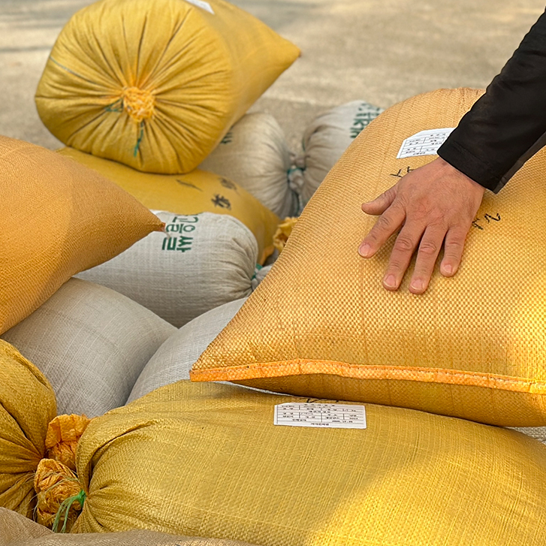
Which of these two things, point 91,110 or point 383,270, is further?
point 91,110

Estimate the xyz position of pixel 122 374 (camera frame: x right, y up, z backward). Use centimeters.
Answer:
(-26, -17, -149)

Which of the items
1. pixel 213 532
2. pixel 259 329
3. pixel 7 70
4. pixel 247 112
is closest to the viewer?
pixel 213 532

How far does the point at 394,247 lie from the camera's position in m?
1.14

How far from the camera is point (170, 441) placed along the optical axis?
1069mm

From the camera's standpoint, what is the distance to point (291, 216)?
2527mm

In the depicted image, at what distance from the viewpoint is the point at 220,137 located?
7.07 feet

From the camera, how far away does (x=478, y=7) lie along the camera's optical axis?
4.97 metres

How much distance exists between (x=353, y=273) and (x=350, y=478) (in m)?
0.29

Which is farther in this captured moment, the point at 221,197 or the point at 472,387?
the point at 221,197

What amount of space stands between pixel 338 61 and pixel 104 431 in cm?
321

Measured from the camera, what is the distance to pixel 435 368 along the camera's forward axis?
3.69ft

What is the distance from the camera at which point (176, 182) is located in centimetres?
214

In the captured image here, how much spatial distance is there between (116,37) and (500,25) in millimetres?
3121

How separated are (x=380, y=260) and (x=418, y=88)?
2.75m

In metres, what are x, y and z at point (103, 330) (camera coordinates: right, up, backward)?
(-0.29, -0.10, -1.52)

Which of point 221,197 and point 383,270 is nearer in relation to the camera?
point 383,270

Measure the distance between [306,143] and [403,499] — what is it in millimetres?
1613

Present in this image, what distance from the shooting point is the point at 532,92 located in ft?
3.60

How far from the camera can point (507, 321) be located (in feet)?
3.54

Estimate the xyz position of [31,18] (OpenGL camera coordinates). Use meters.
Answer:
(-1.27, 1.35, -4.63)

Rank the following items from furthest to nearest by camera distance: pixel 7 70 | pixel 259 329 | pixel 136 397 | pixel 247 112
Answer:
pixel 7 70, pixel 247 112, pixel 136 397, pixel 259 329

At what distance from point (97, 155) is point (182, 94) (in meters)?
0.27
